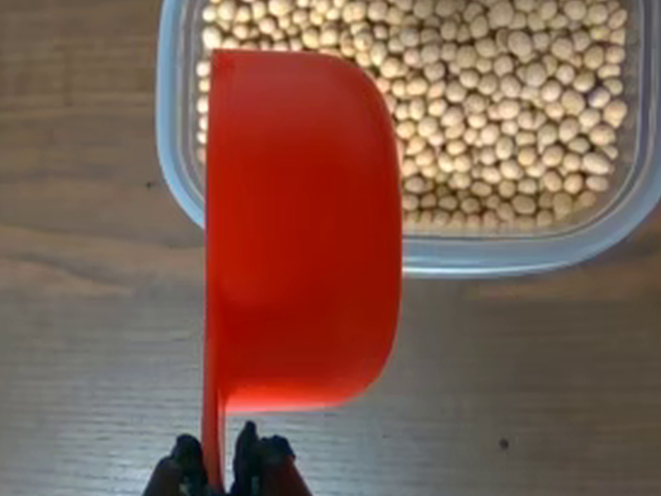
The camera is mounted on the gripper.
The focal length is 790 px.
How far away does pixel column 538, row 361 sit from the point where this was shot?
12.7 inches
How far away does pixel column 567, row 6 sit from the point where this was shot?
10.3 inches
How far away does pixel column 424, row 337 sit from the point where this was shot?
12.8 inches
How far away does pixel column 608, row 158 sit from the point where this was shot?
10.3 inches
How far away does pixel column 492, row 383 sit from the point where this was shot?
12.8 inches
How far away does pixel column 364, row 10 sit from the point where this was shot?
10.7 inches
